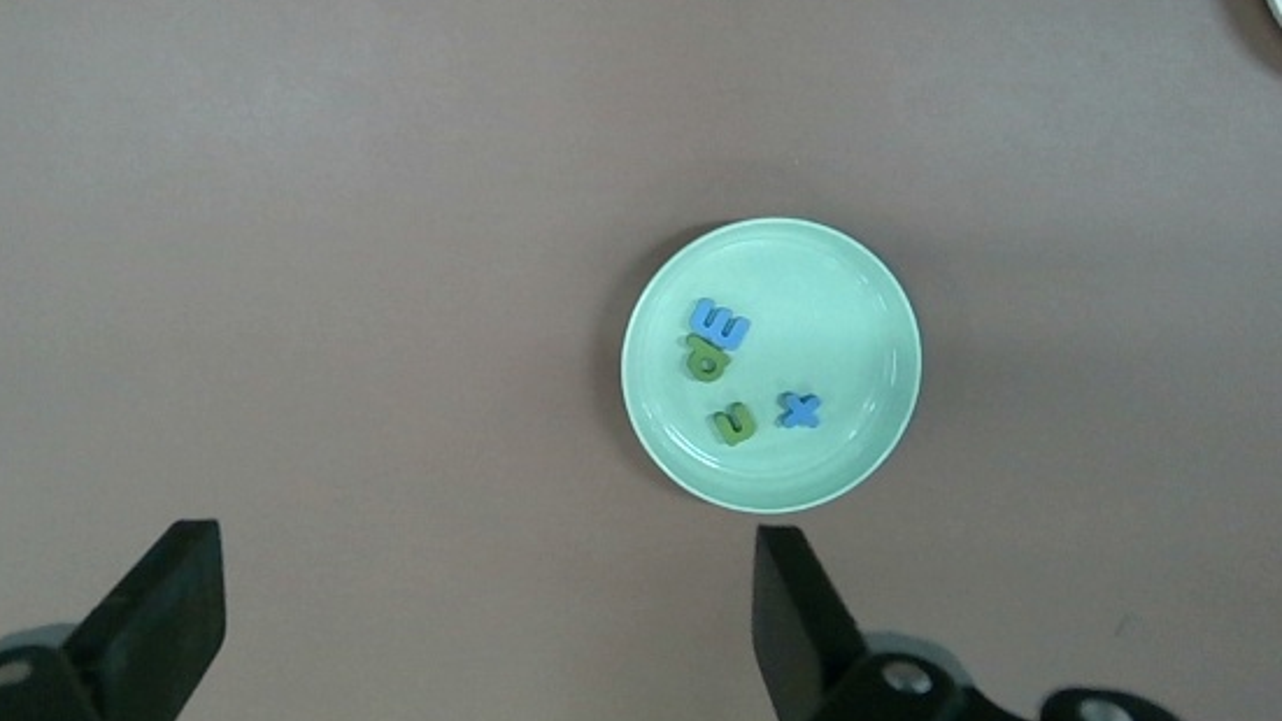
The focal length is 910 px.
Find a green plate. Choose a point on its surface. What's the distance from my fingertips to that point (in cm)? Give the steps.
Where the fingertips would meet: pixel (488, 576), depth ≈ 16.4 cm
Green plate: pixel (834, 336), depth ≈ 61.6 cm
Ahead = object depth - fingertip depth = 61.6 - 16.4 = 45.2 cm
Right of the fingertips ≈ 20.8 cm
Down from the fingertips ≈ 0.7 cm
Total distance = √(ahead² + right² + down²) = √(45.2² + 20.8² + 0.7²) = 49.8 cm
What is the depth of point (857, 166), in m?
0.612
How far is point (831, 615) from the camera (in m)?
0.119
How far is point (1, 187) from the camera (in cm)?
61.2
